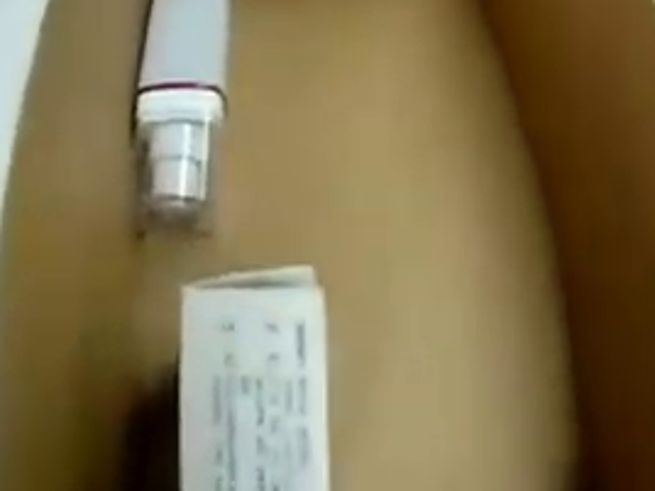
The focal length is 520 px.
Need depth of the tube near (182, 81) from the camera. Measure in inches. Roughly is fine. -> ~6 in
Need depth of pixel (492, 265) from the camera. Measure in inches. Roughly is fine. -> ~7 in
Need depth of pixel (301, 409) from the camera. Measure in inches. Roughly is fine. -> ~4 in
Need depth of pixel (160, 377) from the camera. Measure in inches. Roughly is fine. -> ~6 in
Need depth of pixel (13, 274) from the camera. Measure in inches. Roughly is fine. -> ~3 in
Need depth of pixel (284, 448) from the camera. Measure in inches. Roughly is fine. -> ~4 in
